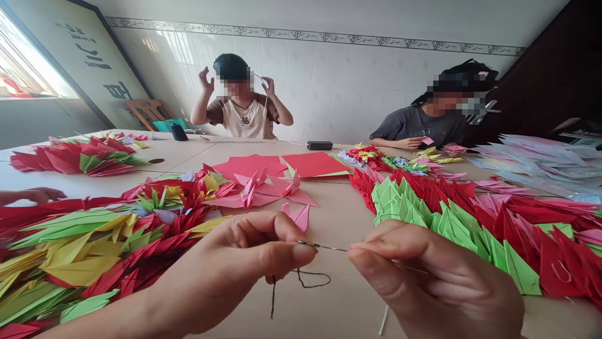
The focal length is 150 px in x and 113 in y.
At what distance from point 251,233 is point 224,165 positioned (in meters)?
0.55

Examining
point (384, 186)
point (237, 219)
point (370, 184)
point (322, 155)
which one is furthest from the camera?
point (322, 155)

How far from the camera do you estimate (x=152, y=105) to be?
159.4 cm

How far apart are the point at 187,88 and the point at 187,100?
0.18 meters

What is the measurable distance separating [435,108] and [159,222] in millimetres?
1317

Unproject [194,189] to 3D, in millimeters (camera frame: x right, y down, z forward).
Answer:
(-274, 71, 401)

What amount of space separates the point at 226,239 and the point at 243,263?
3.2cm

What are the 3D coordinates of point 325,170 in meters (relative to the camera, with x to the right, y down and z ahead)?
(0.112, 0.001, 0.563)

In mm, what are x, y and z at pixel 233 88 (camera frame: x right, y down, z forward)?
(-372, -636, 874)

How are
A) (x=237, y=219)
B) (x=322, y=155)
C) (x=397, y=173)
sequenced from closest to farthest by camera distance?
1. (x=237, y=219)
2. (x=397, y=173)
3. (x=322, y=155)

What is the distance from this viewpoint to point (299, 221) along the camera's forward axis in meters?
0.30

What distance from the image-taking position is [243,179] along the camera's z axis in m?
0.46

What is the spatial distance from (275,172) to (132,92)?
78.51 inches

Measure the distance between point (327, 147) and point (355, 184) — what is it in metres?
0.40

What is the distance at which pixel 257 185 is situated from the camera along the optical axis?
0.44 m

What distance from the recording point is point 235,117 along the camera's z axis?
3.343 ft

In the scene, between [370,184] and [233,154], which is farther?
[233,154]

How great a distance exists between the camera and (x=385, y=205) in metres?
0.37

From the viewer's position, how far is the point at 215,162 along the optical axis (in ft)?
2.00

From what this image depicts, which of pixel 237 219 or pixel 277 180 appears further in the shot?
pixel 277 180

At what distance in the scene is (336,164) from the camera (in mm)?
621

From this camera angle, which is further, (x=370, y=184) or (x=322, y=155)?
(x=322, y=155)

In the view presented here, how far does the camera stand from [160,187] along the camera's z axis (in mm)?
366
